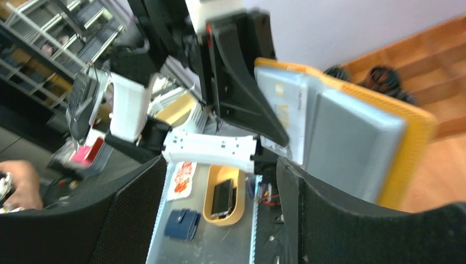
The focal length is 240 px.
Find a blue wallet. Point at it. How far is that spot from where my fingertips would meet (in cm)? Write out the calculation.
Where the fingertips would meet: pixel (221, 161), depth: about 14.9 cm
Blue wallet: pixel (183, 218), depth: about 64.7 cm
Forward = object depth - fingertip depth = 64.7 - 14.9 = 49.8 cm
Right of the fingertips: about -12.3 cm
Down from the fingertips: about 22.2 cm
Straight-line distance = sqrt(forward^2 + right^2 + down^2) = sqrt(49.8^2 + (-12.3)^2 + 22.2^2) = 55.9 cm
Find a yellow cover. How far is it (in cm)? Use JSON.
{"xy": [421, 121], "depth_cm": 12.1}
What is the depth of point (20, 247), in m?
0.05
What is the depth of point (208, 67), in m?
0.24
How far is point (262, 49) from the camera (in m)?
0.23
